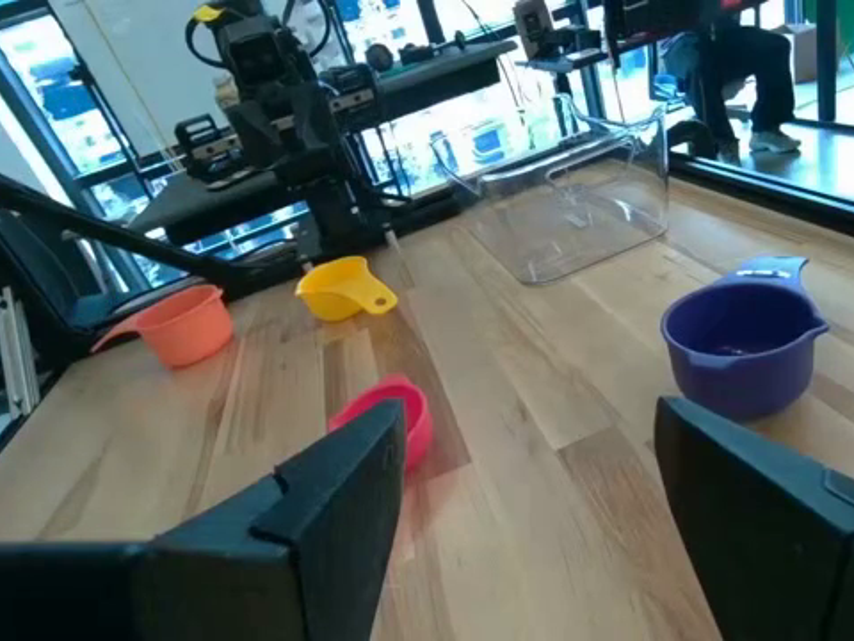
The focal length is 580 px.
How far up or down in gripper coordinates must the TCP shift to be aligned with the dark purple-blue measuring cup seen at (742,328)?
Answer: 6.4 cm down
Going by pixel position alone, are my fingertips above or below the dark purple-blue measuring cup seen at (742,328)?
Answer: below
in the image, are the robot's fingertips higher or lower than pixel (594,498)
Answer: higher
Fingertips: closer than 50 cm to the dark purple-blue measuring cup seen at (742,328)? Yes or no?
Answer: yes
